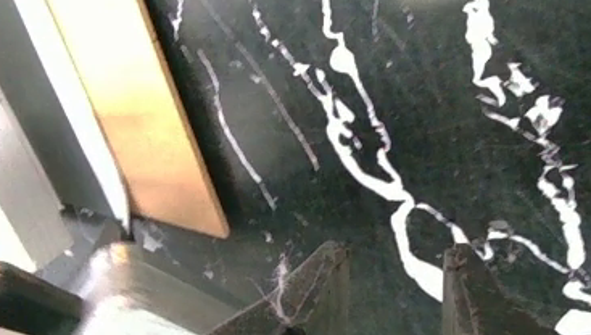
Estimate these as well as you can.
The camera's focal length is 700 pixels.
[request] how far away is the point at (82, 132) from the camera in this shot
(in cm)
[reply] 26.6 cm
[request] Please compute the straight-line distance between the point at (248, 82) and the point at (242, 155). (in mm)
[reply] 29 mm
